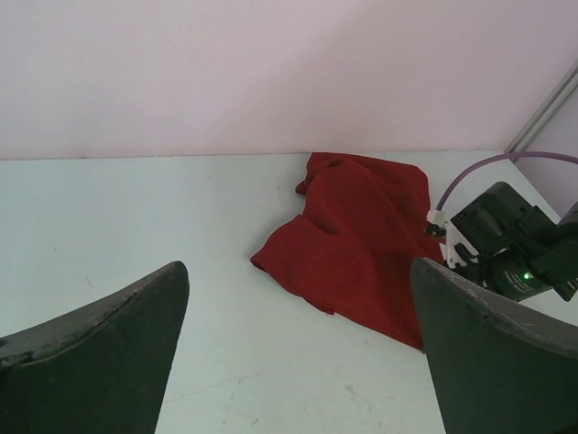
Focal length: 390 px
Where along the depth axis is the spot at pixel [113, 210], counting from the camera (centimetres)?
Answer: 58.5 cm or so.
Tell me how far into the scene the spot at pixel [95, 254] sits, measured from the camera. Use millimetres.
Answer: Its depth is about 533 mm.
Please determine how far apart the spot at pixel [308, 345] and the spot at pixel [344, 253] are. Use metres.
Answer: Looks like 0.141 m.
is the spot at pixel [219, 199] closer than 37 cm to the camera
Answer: nope
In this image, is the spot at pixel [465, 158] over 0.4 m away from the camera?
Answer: yep
